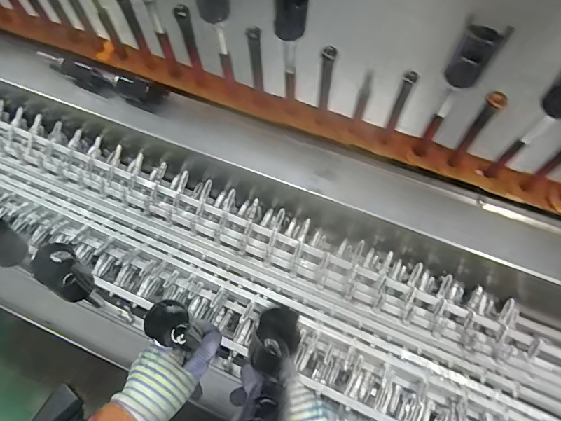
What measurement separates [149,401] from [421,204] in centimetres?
47.9

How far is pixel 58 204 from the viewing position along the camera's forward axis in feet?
2.370

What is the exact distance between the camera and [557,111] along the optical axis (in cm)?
42.8

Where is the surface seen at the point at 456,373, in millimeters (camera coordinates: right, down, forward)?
(260, 243, 601)

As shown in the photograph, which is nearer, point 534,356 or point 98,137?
point 534,356

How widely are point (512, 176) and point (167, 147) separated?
57.8 cm

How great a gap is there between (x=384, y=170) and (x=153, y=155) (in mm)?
436

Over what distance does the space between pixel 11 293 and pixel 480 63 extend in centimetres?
97.0

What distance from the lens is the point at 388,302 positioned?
0.627 meters

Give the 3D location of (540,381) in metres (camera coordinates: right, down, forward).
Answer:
(0.365, 0.243, 0.577)

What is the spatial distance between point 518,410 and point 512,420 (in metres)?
0.024

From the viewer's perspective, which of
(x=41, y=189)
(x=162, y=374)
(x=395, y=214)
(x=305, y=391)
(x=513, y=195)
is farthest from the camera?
(x=41, y=189)

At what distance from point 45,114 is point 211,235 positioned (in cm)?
42.8

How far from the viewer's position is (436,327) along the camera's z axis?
61.0cm

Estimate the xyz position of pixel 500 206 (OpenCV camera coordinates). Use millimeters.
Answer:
(317, -3, 604)

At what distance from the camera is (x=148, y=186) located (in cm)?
71.2

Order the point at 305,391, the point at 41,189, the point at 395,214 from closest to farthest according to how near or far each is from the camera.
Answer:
the point at 305,391
the point at 395,214
the point at 41,189

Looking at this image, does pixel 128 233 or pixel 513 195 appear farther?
pixel 128 233

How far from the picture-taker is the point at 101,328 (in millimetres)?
924

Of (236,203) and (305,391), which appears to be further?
(236,203)

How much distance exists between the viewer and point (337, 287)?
646mm

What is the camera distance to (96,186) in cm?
72.2

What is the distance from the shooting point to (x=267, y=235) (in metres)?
0.688
